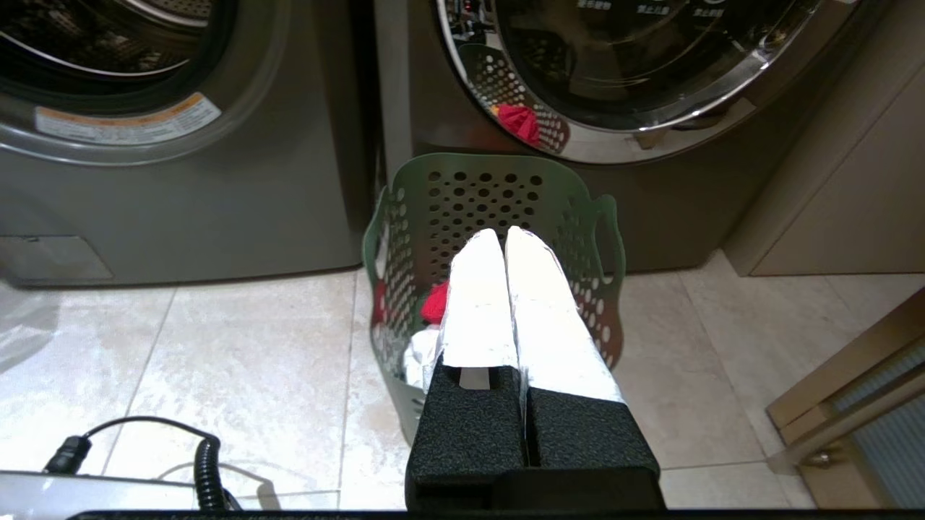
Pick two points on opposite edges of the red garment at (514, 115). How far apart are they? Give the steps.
Real size: about 7.0 cm
Endpoints: (498, 105), (538, 132)
Size in pixels = sqrt((538 - 498)^2 + (132 - 105)^2) = 48 px
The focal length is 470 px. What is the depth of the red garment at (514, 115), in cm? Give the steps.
Depth = focal length * real size / size in pixels = 470 * 7.0 / 48 = 68.5 cm
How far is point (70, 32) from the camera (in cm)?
85.7
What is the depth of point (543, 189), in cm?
73.3
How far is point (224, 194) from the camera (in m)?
0.736
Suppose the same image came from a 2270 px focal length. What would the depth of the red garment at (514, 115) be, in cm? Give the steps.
Depth = focal length * real size / size in pixels = 2270 * 7.0 / 48 = 331.0 cm
